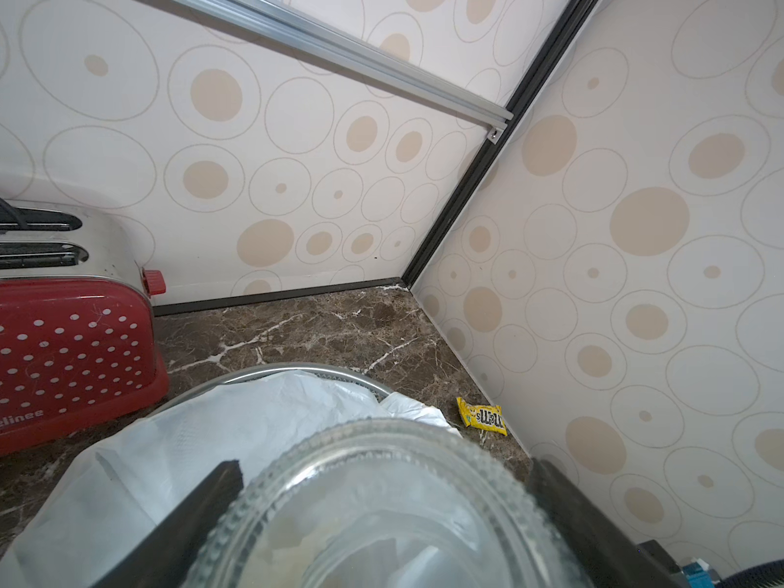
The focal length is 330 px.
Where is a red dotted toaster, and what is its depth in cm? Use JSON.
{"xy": [40, 360], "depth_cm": 31.2}
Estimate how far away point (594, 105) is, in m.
0.59
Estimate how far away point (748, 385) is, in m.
0.48
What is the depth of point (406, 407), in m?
0.26
